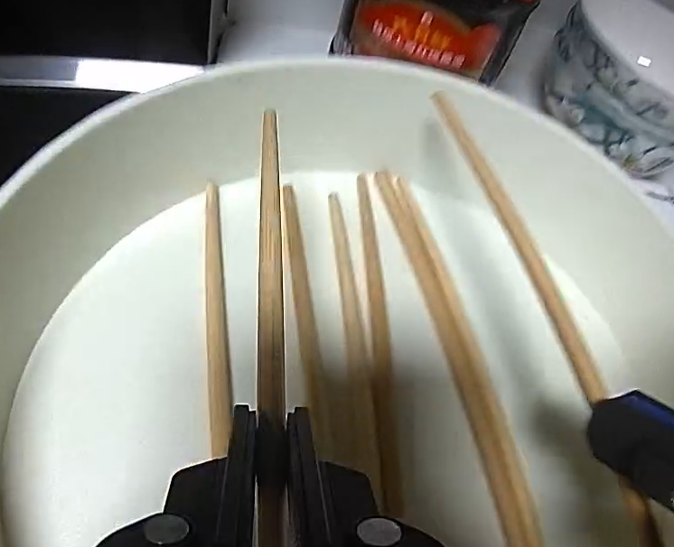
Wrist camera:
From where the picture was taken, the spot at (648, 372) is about 22 centimetres away.
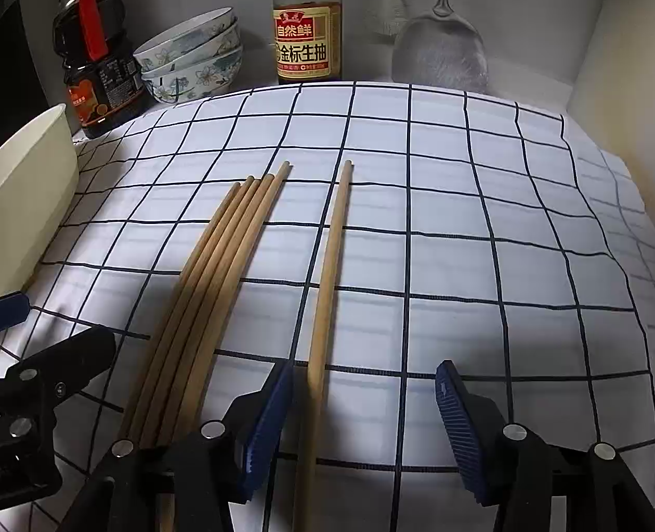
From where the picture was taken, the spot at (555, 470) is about 5 centimetres away.
